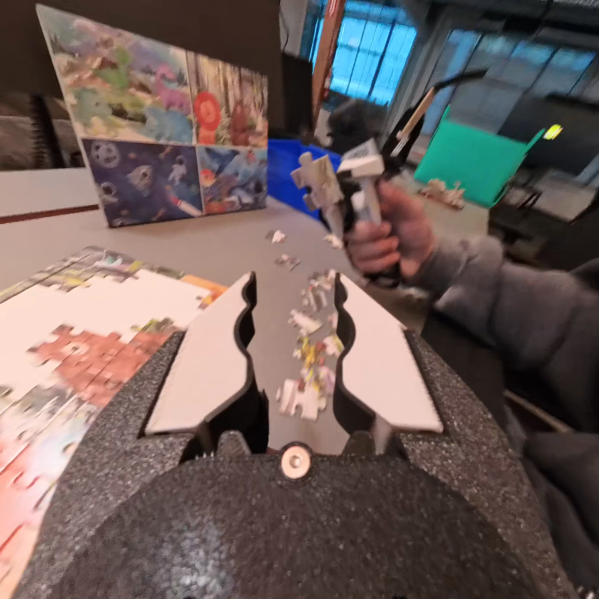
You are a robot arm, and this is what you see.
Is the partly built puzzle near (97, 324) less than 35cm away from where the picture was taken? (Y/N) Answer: Y
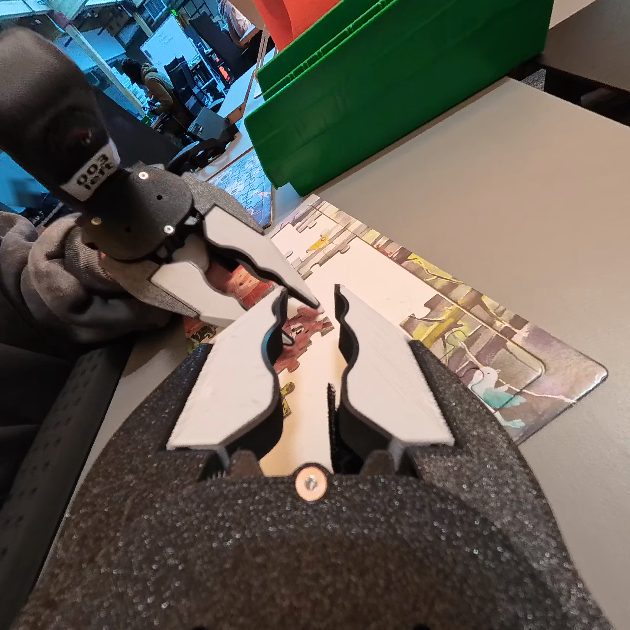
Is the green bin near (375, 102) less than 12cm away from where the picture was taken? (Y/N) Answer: N
